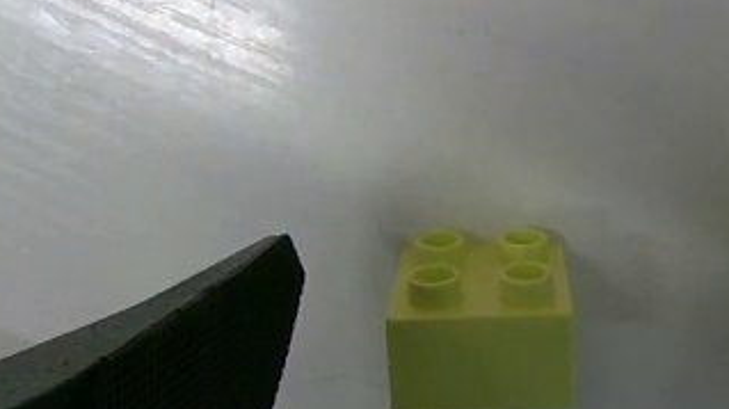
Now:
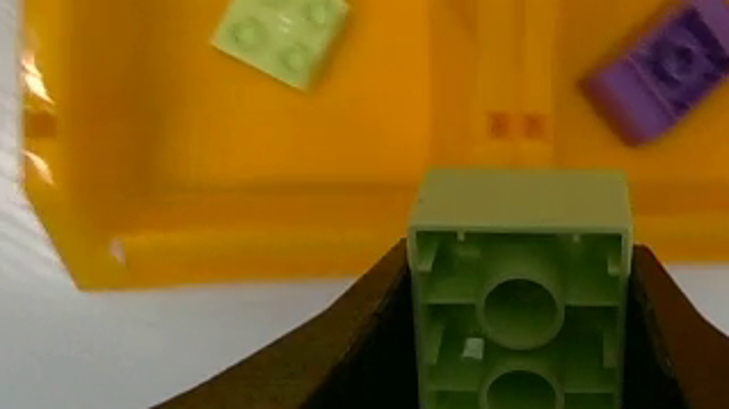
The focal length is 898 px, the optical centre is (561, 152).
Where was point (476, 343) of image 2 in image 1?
moved
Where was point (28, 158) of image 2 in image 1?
out of view
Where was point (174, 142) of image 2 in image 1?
out of view
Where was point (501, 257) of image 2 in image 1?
moved
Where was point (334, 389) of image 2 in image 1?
on the gripper
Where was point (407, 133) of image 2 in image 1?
out of view
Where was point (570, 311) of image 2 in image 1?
moved
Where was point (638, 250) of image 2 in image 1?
on the gripper
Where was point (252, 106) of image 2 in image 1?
out of view
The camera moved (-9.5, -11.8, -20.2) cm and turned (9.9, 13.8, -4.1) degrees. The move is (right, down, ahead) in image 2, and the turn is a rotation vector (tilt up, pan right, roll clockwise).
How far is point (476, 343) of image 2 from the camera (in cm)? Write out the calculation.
Match in image 1: it moved, so can't triangulate
Estimated depth ≈ 13.1 cm
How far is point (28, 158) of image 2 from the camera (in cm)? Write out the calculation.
Match in image 1: out of view, so can't triangulate
Estimated depth ≈ 21.2 cm
